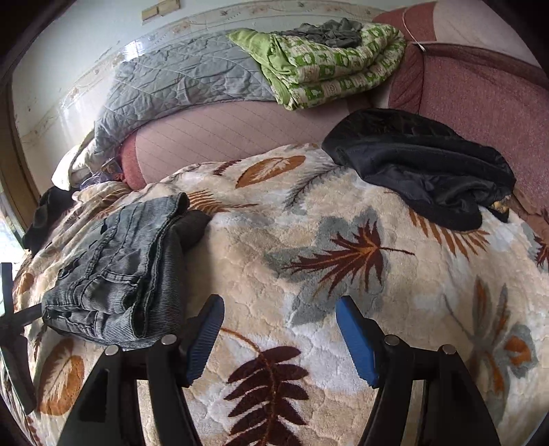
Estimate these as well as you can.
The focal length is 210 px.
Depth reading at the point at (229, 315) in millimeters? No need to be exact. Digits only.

176

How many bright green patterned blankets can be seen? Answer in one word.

One

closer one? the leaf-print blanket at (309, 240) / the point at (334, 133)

leaf-print blanket at (309, 240)

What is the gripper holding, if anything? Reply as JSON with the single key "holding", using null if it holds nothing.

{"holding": null}

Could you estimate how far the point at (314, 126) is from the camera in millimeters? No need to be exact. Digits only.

499

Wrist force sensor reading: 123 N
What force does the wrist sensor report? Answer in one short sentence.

The wrist sensor reports a force of 123 N.

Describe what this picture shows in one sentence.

An open black gripper faces a couch covered with a leaf-print cloth, with a grey denim garment, a black garment and folded blankets lying on it.

